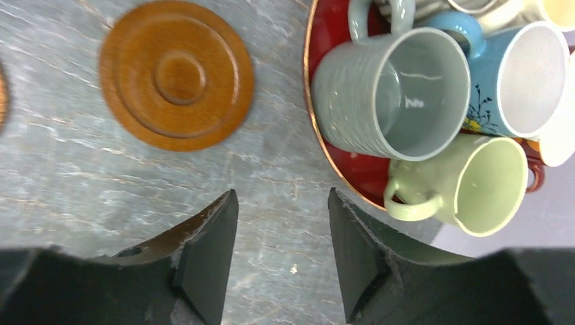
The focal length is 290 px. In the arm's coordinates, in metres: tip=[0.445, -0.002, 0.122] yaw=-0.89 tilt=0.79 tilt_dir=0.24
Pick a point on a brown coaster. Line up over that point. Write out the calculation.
Brown coaster: pixel (176, 72)
Going straight down, the gripper lands at: (232, 160)
Offset right in the picture ≈ -0.041 m
Offset up in the picture ≈ 0.070 m
Picture right, in the arm's axes = (cos(yaw), sin(yaw)) = (cos(-0.89), sin(-0.89)) = (0.629, -0.777)
Picture up, in the arm's axes = (-sin(yaw), cos(yaw)) = (0.777, 0.629)
Move = offset right × picture right + offset up × picture up = -0.041 × (0.629, -0.777) + 0.070 × (0.777, 0.629) = (0.029, 0.076) m
Target = tip + move = (0.445, -0.002) + (0.029, 0.076) = (0.474, 0.074) m
Length of the move = √(0.029² + 0.076²) = 0.081 m
Lined up before the move (within 0.02 m)? 0.081 ≥ 0.02, so no
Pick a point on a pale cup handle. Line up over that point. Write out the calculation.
Pale cup handle: pixel (406, 212)
Going straight down, the gripper lands at: (232, 160)
Offset right in the picture ≈ 0.121 m
Offset up in the picture ≈ -0.039 m
Picture right, in the arm's axes = (cos(yaw), sin(yaw)) = (cos(-0.89), sin(-0.89)) = (0.629, -0.777)
Picture up, in the arm's axes = (-sin(yaw), cos(yaw)) = (0.777, 0.629)
Move = offset right × picture right + offset up × picture up = 0.121 × (0.629, -0.777) + (-0.039) × (0.777, 0.629) = (0.046, -0.119) m
Target = tip + move = (0.445, -0.002) + (0.046, -0.119) = (0.491, -0.121) m
Length of the move = √(0.046² + (-0.119)²) = 0.128 m
Lined up before the move (within 0.02 m)? 0.128 ≥ 0.02, so no
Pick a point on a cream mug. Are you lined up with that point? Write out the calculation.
Cream mug: pixel (487, 168)
Going straight down, the gripper lands at: (232, 160)
Offset right in the picture ≈ 0.214 m
Offset up in the picture ≈ -0.010 m
Picture right, in the arm's axes = (cos(yaw), sin(yaw)) = (cos(-0.89), sin(-0.89)) = (0.629, -0.777)
Picture up, in the arm's axes = (-sin(yaw), cos(yaw)) = (0.777, 0.629)
Move = offset right × picture right + offset up × picture up = 0.214 × (0.629, -0.777) + (-0.010) × (0.777, 0.629) = (0.127, -0.173) m
Target = tip + move = (0.445, -0.002) + (0.127, -0.173) = (0.572, -0.175) m
Length of the move = √(0.127² + (-0.173)²) = 0.215 m
Lined up (within 0.02 m)? 0.215 ≥ 0.02, so no
